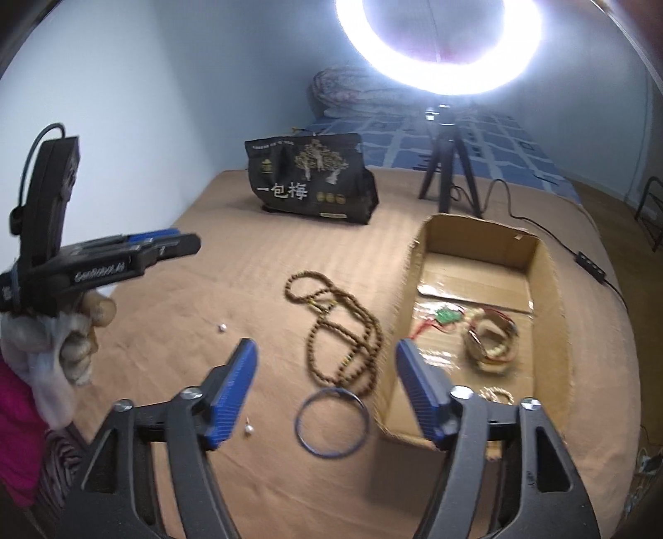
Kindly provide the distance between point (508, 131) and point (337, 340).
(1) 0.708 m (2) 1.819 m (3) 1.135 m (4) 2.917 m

3

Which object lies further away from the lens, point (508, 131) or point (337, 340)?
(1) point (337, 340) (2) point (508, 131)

2

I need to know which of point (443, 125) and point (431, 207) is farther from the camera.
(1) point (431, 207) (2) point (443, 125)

1

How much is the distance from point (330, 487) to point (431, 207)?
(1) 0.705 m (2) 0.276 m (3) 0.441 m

3

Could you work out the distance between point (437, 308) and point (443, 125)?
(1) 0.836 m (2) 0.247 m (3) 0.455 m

2

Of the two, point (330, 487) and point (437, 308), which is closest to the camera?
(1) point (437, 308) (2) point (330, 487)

2

